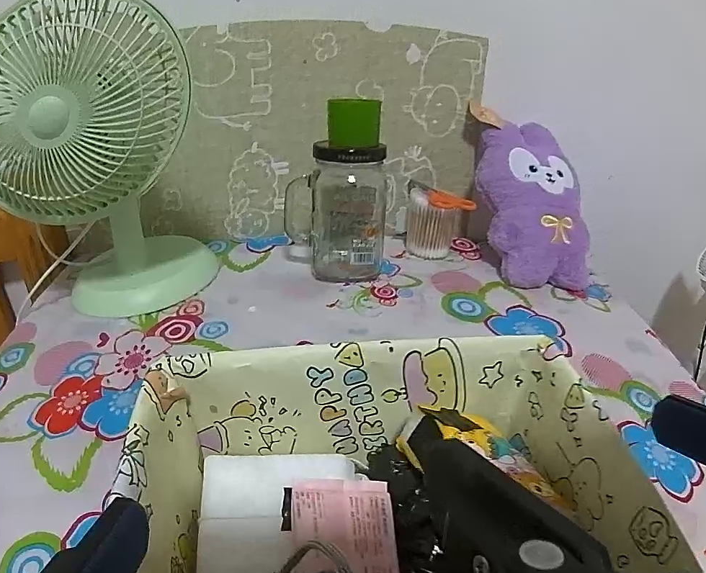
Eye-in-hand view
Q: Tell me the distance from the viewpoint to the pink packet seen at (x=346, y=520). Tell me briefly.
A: Close to 152 mm.
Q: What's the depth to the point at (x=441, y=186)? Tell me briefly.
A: It's roughly 583 mm from the lens.
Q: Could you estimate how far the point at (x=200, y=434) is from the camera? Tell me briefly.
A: Roughly 198 mm from the viewpoint.
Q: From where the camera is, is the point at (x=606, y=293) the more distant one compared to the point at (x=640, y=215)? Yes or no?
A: No
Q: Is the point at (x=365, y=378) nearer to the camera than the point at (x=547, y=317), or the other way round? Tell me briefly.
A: That would be the point at (x=365, y=378).
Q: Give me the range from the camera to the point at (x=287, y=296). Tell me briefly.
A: That's 440 mm.
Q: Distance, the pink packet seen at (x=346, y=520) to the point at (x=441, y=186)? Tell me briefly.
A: About 503 mm.
